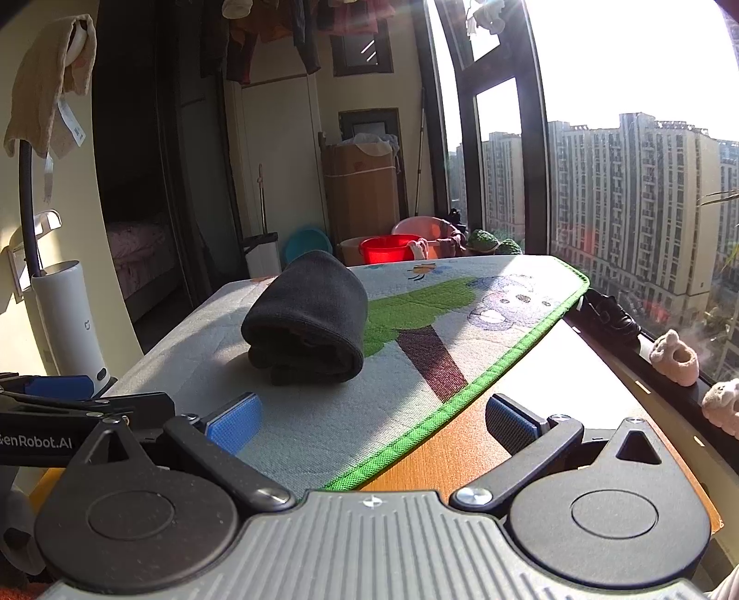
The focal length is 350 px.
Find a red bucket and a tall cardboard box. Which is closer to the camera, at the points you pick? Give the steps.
Red bucket: at (386, 249), depth ≈ 166.0 cm
Tall cardboard box: at (360, 180), depth ≈ 205.6 cm
Compare the depths: 166.0 < 205.6
Closer: red bucket
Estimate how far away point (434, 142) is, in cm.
225.4
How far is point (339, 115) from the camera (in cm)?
217.0
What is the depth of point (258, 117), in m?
2.066
